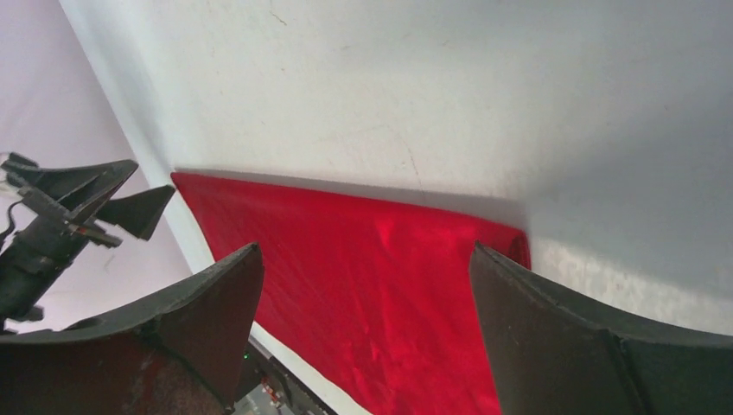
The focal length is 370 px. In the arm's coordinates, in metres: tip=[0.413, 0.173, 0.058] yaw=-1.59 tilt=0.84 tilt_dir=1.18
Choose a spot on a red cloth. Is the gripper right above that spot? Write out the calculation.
Red cloth: pixel (367, 300)
Spot straight below the gripper: (434, 205)
Offset right in the picture ≈ -0.046 m
Offset up in the picture ≈ -0.106 m
Picture right, in the arm's axes = (cos(yaw), sin(yaw)) = (cos(-1.59), sin(-1.59)) = (-0.019, -1.000)
Picture up, in the arm's axes = (-sin(yaw), cos(yaw)) = (1.000, -0.019)
Move = offset right · picture right + offset up · picture up = -0.046 · (-0.019, -1.000) + (-0.106) · (1.000, -0.019) = (-0.105, 0.048) m
Goal = tip + move = (0.413, 0.173) + (-0.105, 0.048) = (0.308, 0.221) m
Distance to move = √((-0.105)² + 0.048²) = 0.115 m
Lined up (within 0.02 m)? 0.115 ≥ 0.02, so no
